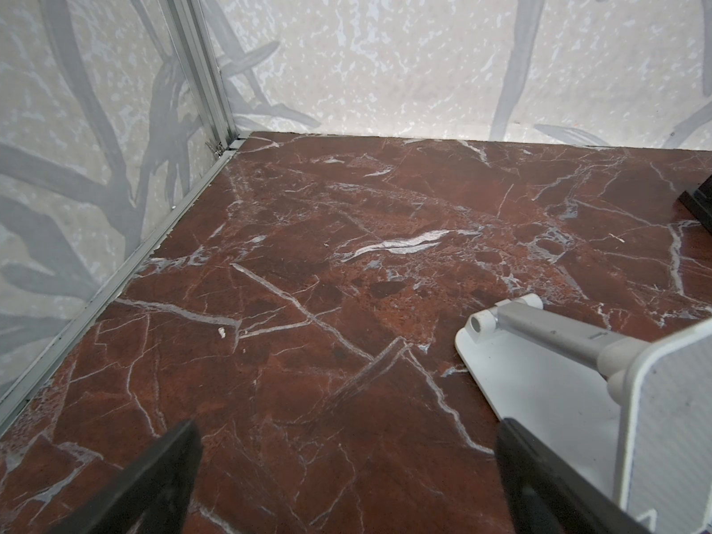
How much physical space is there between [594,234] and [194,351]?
1.081 feet

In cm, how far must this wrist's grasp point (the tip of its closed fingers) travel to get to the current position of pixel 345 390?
8.8

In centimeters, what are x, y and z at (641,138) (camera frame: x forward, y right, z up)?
(38.2, 35.5, 15.1)

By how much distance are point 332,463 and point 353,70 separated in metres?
0.400

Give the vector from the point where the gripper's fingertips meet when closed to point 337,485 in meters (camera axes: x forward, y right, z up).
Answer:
(0.055, -0.006, -0.051)

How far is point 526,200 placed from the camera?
29.5cm

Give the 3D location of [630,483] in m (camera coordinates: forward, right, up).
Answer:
(0.100, 0.090, -0.066)

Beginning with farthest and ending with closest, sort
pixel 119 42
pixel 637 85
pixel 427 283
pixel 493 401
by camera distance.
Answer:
pixel 637 85 > pixel 119 42 > pixel 427 283 > pixel 493 401

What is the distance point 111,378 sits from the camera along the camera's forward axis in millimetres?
187

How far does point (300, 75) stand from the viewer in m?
0.395

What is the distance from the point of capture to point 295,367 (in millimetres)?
190

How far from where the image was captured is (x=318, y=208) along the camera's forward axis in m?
0.295

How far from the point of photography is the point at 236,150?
1.372ft

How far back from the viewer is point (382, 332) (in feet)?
0.672

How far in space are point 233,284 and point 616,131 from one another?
1.570ft

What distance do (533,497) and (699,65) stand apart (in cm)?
48.3

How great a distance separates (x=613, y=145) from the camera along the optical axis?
392 mm

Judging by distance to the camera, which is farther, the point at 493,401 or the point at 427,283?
the point at 427,283

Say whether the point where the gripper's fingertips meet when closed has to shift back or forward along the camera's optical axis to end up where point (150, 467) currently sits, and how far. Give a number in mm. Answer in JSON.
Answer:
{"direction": "back", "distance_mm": 23}

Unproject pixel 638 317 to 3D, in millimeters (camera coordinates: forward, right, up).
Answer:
(207, 191, -32)

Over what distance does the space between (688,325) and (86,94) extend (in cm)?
51.0

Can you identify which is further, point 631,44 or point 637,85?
point 637,85

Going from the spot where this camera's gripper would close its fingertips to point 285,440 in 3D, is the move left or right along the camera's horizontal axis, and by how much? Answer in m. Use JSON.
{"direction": "left", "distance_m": 0.036}

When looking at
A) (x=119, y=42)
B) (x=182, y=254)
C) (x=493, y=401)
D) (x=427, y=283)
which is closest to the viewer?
(x=493, y=401)

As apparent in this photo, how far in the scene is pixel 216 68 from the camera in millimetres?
395

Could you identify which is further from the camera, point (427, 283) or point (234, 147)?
point (234, 147)

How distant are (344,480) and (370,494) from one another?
0.014 metres
